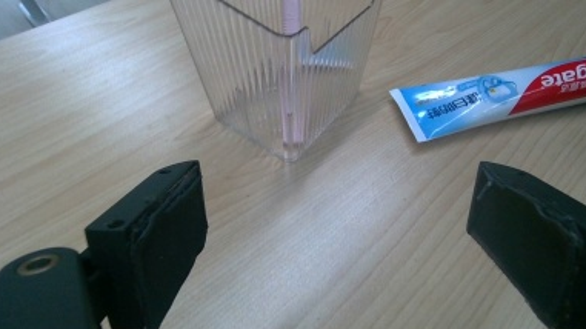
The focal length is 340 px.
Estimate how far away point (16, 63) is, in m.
0.290
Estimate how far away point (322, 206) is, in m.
0.226
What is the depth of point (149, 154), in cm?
24.4
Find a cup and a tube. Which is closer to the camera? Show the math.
Cup: at (276, 69), depth ≈ 17.2 cm
Tube: at (512, 94), depth ≈ 25.6 cm
Depths: 17.2 < 25.6
Closer: cup
